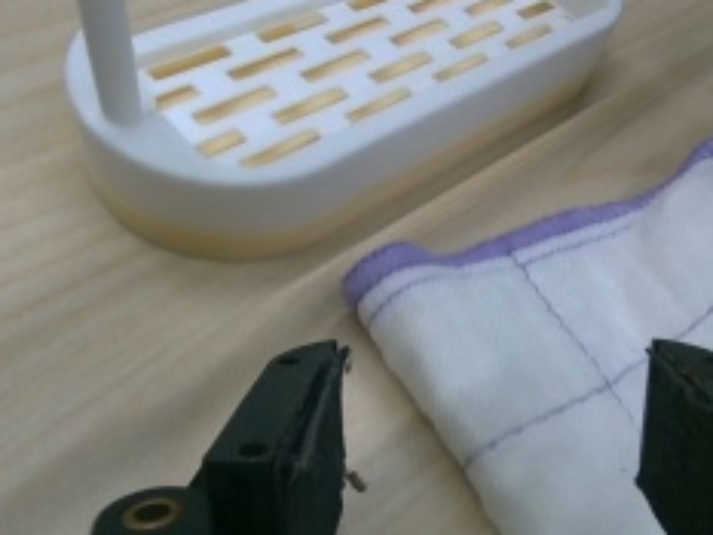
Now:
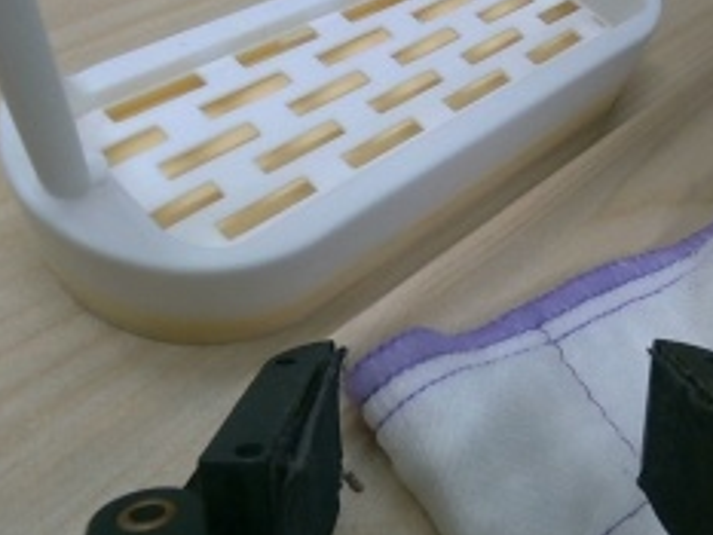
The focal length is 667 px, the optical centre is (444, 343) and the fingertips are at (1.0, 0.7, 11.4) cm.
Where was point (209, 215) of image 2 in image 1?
[235, 154]
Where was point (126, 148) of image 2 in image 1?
[166, 100]
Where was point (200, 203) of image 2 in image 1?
[227, 145]
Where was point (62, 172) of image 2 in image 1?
[122, 102]
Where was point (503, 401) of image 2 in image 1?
[477, 303]
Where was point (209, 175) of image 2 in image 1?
[234, 124]
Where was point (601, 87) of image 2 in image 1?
[568, 69]
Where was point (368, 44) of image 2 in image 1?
[370, 29]
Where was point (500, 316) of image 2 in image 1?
[475, 244]
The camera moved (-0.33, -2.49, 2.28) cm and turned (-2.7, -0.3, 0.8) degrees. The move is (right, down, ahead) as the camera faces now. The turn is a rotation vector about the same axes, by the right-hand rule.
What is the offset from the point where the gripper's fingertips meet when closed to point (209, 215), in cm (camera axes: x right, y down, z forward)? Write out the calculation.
Match in image 1: (235, 154)
Lens distortion: small
Without the rotation = (235, 154) rotated by (2.7, 0.3, -0.8) degrees = (233, 123)
Disparity in y = 123 - 215 = -92 px
Pixels from centre = 123 - 343 = -220 px
Depth = (focal length * move down - pixels from centre * move ahead) / disparity = (667 * (-2.49) - (-220) * 2.28) / (-92) = (-1660.83 - (-501.6)) / (-92) = -1159.23 / (-92) = 12.6 cm
Right of the camera = (x - centre x) * depth / focal length = (209 - 444) * 12.6 / 667 = -4.4 cm
Down from the camera = (y - centre y) * depth / focal length = (215 - 343) * 12.6 / 667 = -2.4 cm
Offset = (right, down, depth) - fingertips = (-4.4, -2.4, 12.6) - (1.0, 0.7, 11.4) = (-5.4, -3.1, 1.2) cm
Is that point where the fingertips would close? no
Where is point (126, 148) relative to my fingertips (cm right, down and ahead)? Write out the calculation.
Match in image 1: (166, 100)
Lens distortion: small
Without the rotation = (166, 100) rotated by (2.7, 0.3, -0.8) degrees = (161, 68)
Disparity in y = 68 - 148 = -80 px
Pixels from centre = 68 - 343 = -275 px
Depth = (focal length * move down - pixels from centre * move ahead) / disparity = (667 * (-2.49) - (-275) * 2.28) / (-80) = (-1660.83 - (-627)) / (-80) = -1033.83 / (-80) = 12.9 cm
Right of the camera = (x - centre x) * depth / focal length = (126 - 444) * 12.9 / 667 = -6.2 cm
Down from the camera = (y - centre y) * depth / focal length = (148 - 343) * 12.9 / 667 = -3.8 cm
Offset = (right, down, depth) - fingertips = (-6.2, -3.8, 12.9) - (1.0, 0.7, 11.4) = (-7.2, -4.5, 1.5) cm
Is that point where the fingertips would close? no
